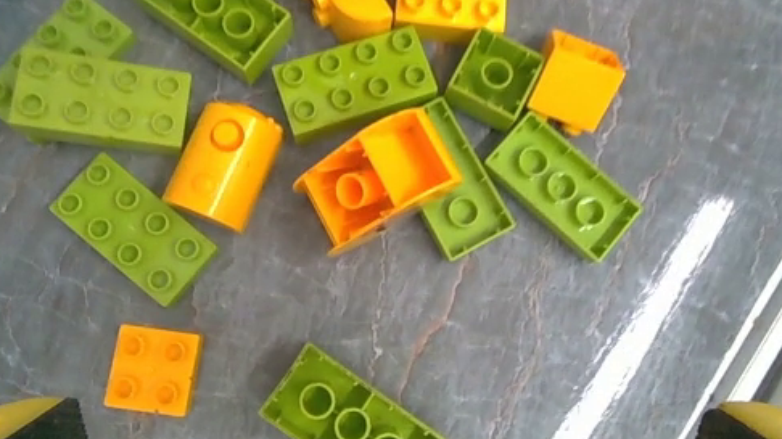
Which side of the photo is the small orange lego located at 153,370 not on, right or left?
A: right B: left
A
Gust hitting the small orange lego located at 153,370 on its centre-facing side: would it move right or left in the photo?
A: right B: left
B
